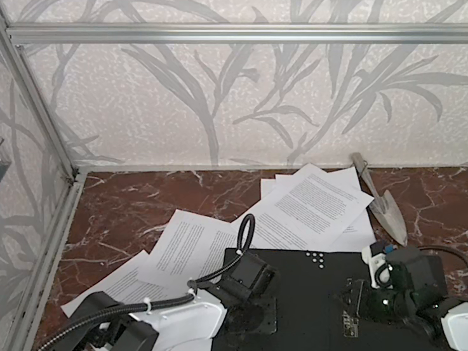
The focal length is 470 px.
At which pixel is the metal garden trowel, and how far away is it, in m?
(383, 203), 1.161 m
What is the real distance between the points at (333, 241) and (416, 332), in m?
0.40
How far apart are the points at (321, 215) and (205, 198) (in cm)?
29.5
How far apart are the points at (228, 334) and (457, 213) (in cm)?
71.5
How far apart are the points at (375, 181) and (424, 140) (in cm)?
17.5
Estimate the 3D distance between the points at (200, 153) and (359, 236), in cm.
47.2
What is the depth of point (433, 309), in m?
0.71
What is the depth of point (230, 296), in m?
0.73
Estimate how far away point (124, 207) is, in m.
1.16
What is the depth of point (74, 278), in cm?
103.1
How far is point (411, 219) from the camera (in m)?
1.14
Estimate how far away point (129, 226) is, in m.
1.12
